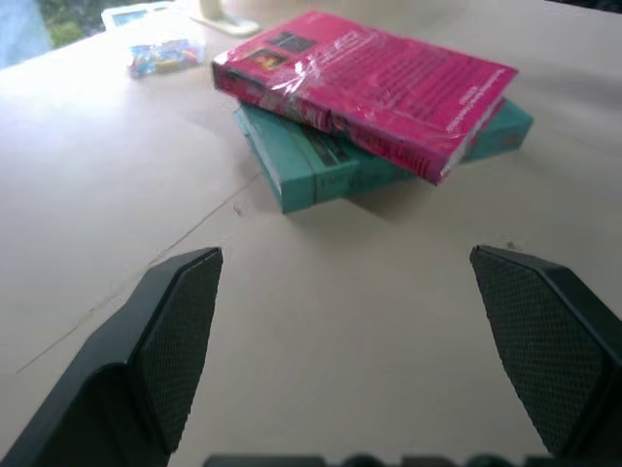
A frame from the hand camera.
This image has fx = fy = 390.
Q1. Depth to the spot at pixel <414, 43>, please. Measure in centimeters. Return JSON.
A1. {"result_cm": 36.0}

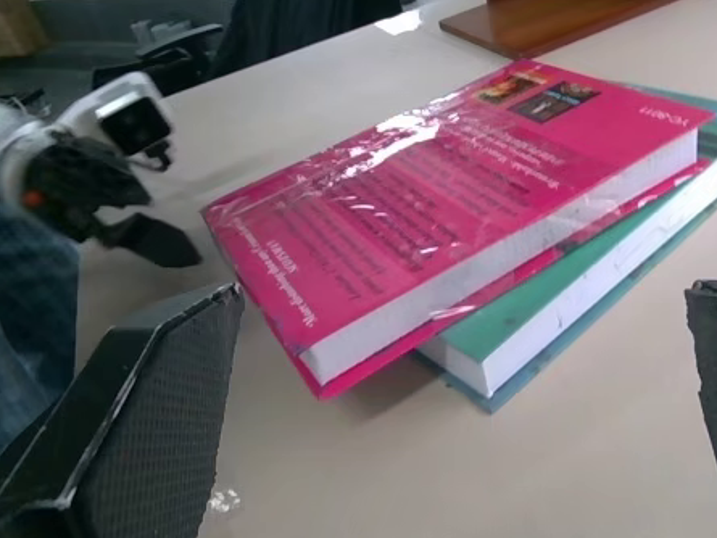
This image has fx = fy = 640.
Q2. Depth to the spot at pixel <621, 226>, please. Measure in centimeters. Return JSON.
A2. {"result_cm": 31.3}

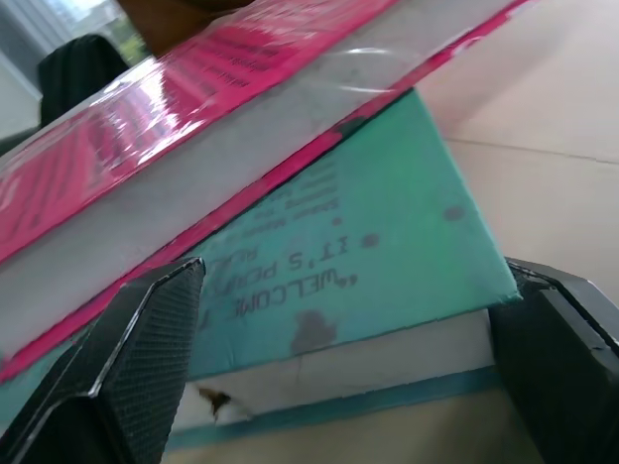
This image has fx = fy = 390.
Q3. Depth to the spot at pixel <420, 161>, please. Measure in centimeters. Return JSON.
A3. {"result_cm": 10.4}

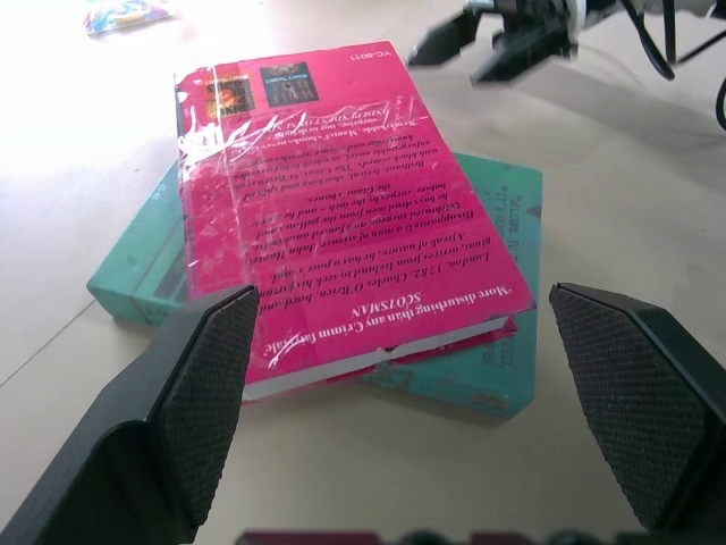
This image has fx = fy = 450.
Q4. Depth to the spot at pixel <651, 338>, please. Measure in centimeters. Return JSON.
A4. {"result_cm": 7.1}

